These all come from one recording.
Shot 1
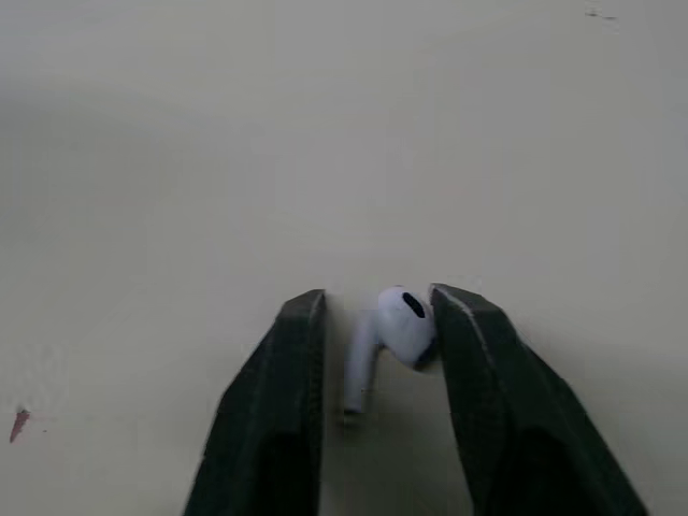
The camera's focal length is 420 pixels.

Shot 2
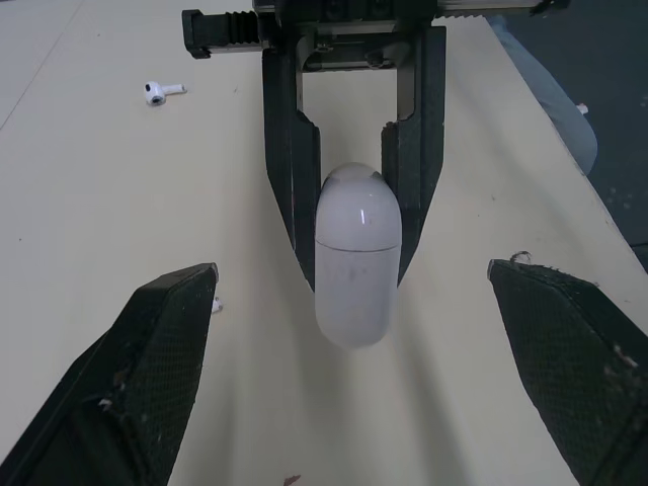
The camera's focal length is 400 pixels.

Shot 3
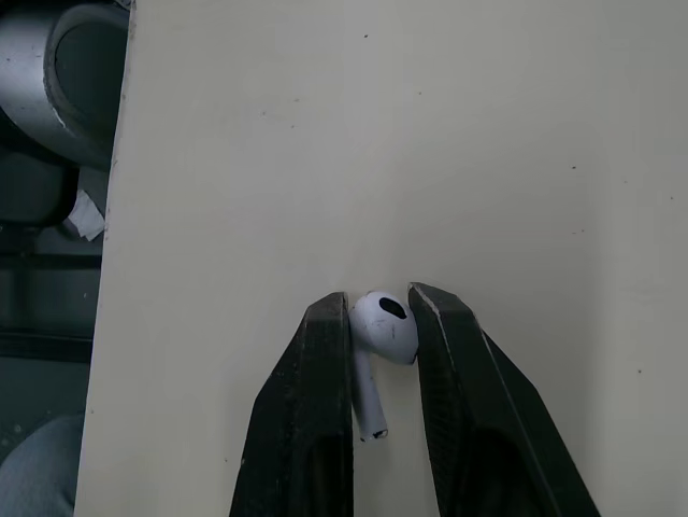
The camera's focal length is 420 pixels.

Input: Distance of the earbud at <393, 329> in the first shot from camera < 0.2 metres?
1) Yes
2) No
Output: 1) Yes
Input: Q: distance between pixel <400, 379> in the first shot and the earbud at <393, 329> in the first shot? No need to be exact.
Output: 0.01 metres
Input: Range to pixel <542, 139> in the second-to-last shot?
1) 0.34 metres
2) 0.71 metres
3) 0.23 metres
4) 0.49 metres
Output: 3) 0.23 metres
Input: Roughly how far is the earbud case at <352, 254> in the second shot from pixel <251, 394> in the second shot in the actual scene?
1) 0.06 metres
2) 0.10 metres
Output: 2) 0.10 metres
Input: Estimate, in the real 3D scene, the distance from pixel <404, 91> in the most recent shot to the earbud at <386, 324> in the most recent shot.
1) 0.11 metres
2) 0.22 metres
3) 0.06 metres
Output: 3) 0.06 metres
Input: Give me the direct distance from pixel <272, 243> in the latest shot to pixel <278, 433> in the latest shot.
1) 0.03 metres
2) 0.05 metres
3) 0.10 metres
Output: 2) 0.05 metres
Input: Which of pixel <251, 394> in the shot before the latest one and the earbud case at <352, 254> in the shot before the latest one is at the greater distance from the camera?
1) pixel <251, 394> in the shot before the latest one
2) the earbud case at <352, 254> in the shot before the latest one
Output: 1) pixel <251, 394> in the shot before the latest one
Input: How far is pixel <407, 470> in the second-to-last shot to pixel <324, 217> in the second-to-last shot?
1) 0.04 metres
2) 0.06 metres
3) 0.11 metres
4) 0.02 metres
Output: 3) 0.11 metres
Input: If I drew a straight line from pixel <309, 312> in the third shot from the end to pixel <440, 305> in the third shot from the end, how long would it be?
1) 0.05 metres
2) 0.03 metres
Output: 2) 0.03 metres
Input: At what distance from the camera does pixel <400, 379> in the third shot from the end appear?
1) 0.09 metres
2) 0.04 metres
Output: 1) 0.09 metres
